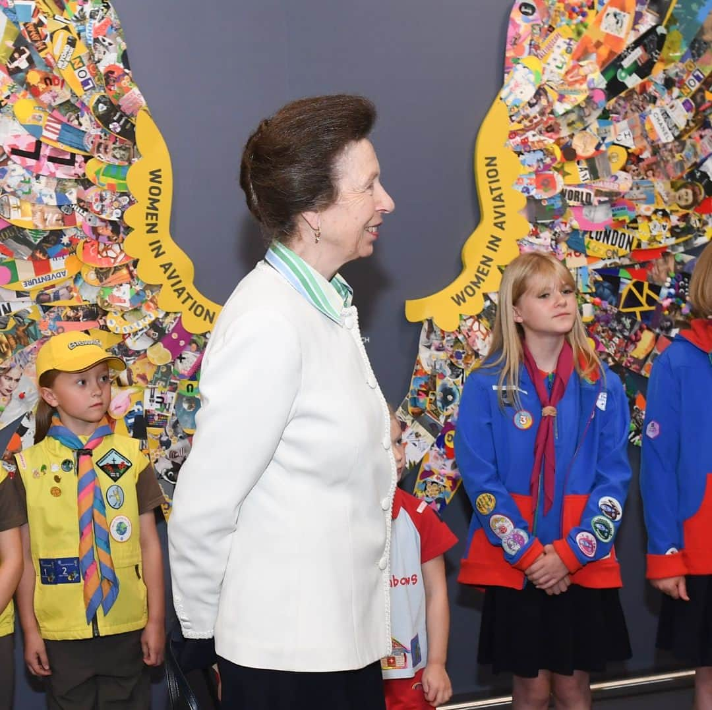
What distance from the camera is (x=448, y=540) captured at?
207cm

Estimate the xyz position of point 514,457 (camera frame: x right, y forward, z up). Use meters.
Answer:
(0.39, 2.25, -0.25)

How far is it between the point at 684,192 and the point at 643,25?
0.52m

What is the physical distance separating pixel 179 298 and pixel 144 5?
2.52ft

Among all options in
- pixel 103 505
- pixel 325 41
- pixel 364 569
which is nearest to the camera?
pixel 364 569

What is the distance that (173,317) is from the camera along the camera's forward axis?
246 cm

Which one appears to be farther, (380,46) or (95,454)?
(380,46)

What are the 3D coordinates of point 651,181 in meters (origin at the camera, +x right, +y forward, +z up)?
(0.91, 2.82, 0.53)

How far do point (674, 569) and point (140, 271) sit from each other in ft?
5.00

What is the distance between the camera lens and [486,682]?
9.23 ft

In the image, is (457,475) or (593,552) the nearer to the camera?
(593,552)

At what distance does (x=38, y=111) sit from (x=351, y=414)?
141 centimetres

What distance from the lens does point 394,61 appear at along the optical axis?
2637 millimetres

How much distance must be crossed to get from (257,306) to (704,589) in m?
1.46

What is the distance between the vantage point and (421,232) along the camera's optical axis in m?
2.70

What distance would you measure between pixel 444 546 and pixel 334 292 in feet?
2.75

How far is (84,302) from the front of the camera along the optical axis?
93.6 inches

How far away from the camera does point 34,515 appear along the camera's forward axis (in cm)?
212

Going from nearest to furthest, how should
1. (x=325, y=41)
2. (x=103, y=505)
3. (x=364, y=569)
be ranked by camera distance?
1. (x=364, y=569)
2. (x=103, y=505)
3. (x=325, y=41)

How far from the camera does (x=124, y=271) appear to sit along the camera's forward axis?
7.88 feet

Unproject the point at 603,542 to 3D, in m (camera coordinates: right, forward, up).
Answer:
(0.58, 2.17, -0.44)

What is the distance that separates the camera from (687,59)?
281 cm

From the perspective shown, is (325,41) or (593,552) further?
(325,41)
